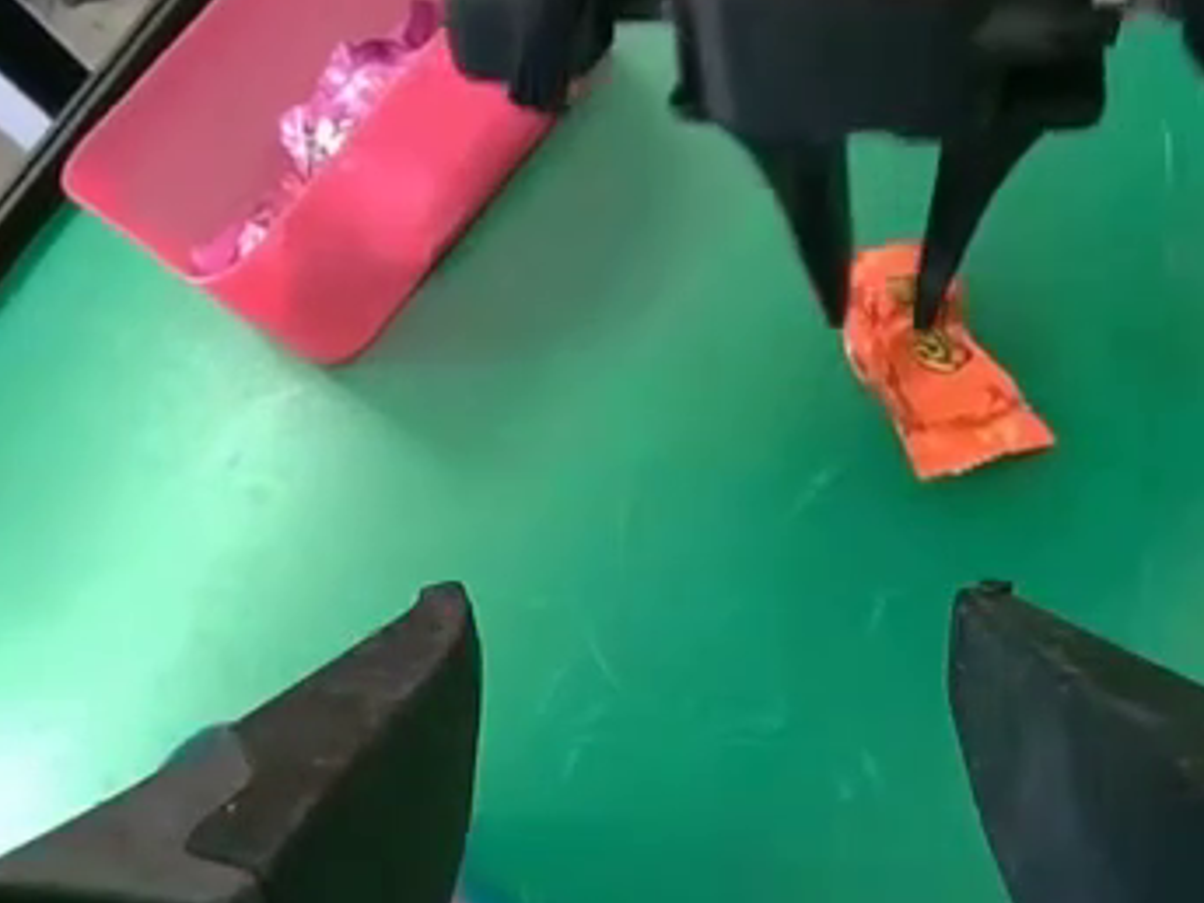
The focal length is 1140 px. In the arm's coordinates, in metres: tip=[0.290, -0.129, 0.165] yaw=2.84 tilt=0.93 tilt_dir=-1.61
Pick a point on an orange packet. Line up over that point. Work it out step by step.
Orange packet: pixel (950, 397)
Where the gripper would land: (926, 899)
Offset right in the image ≈ 0.024 m
Offset up in the image ≈ 0.115 m
Image right, in the arm's axes = (cos(yaw), sin(yaw)) = (cos(2.84), sin(2.84)) = (-0.955, 0.297)
Image up, in the arm's axes = (-sin(yaw), cos(yaw)) = (-0.297, -0.955)
Move = offset right × image right + offset up × image up = 0.024 × (-0.955, 0.297) + 0.115 × (-0.297, -0.955) = (-0.057, -0.103) m
Target = tip + move = (0.290, -0.129) + (-0.057, -0.103) = (0.233, -0.232) m
Length of the move = √((-0.057)² + (-0.103)²) = 0.118 m
Lined up to begin with (within 0.02 m)? 0.118 ≥ 0.02, so no
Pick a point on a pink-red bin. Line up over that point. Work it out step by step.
Pink-red bin: pixel (180, 159)
Where the gripper would land: (926, 899)
Offset right in the image ≈ -0.243 m
Offset up in the image ≈ 0.278 m
Image right, in the arm's axes = (cos(yaw), sin(yaw)) = (cos(2.84), sin(2.84)) = (-0.955, 0.297)
Image up, in the arm's axes = (-sin(yaw), cos(yaw)) = (-0.297, -0.955)
Move = offset right × image right + offset up × image up = -0.243 × (-0.955, 0.297) + 0.278 × (-0.297, -0.955) = (0.149, -0.338) m
Target = tip + move = (0.290, -0.129) + (0.149, -0.338) = (0.439, -0.467) m
Length of the move = √(0.149² + (-0.338)²) = 0.369 m
Lined up to begin with (within 0.02 m)? 0.369 ≥ 0.02, so no
